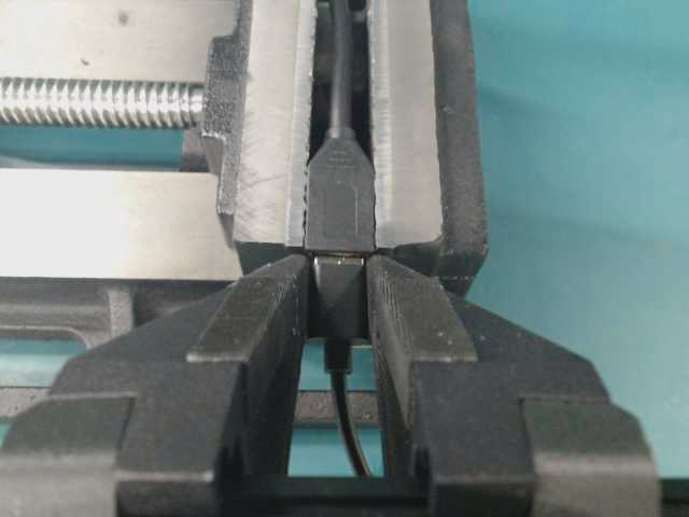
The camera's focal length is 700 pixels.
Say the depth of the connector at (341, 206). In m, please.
The connector at (341, 206) is at a depth of 0.174 m.
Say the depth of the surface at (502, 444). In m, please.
The surface at (502, 444) is at a depth of 0.073 m.
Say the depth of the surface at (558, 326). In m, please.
The surface at (558, 326) is at a depth of 0.208 m.
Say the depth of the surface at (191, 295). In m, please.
The surface at (191, 295) is at a depth of 0.190 m.
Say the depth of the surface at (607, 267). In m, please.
The surface at (607, 267) is at a depth of 0.219 m.
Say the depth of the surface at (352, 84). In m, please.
The surface at (352, 84) is at a depth of 0.186 m.
